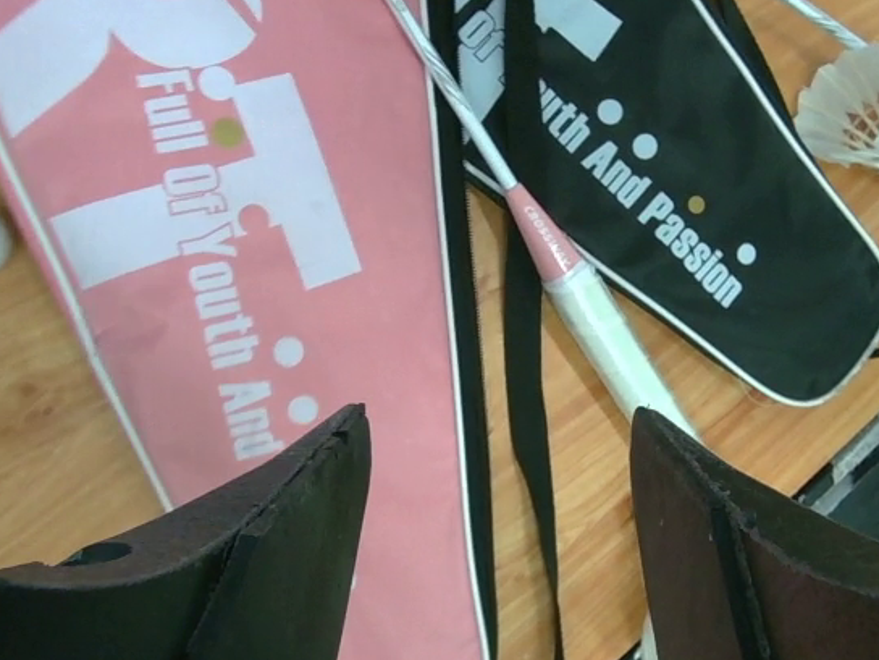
Q1. For someone standing in front of the camera and facing it, is the feather shuttlecock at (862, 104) to their right or left?
A) right
B) left
A1. B)

Q2. Compared with the left side of the image, does the right side show less or more of the feather shuttlecock?
A) more
B) less
A2. A)

